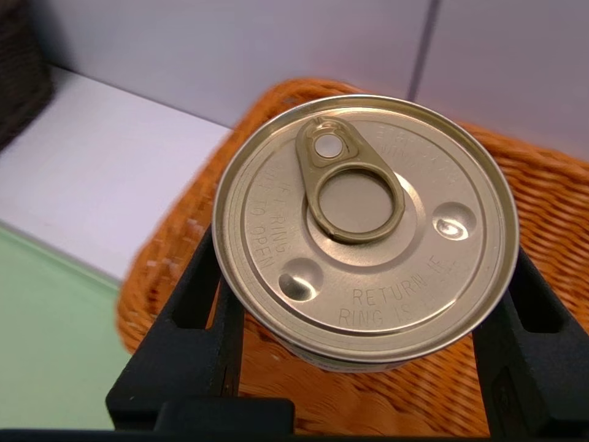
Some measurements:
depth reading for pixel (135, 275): 19.8 cm
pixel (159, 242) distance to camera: 20.9 cm
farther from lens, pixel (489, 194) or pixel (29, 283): Pixel (29, 283)
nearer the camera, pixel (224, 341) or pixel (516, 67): Pixel (224, 341)
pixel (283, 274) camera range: 8.2 cm
